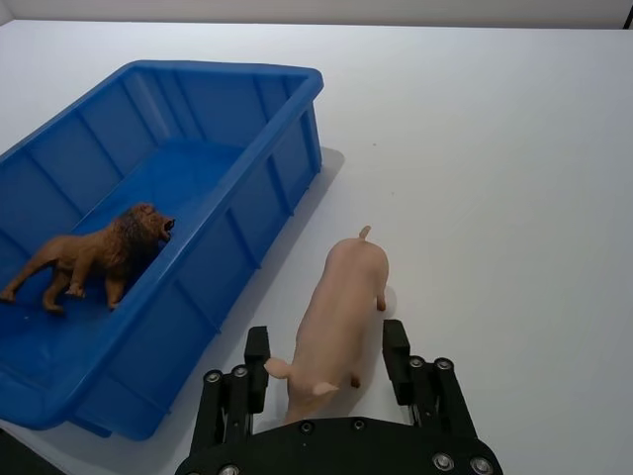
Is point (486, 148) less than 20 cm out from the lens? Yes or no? no
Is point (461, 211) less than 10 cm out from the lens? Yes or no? no
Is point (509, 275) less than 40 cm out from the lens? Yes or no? yes
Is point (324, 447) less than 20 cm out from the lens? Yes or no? yes
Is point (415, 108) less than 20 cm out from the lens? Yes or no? no
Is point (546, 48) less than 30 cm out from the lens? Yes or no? no
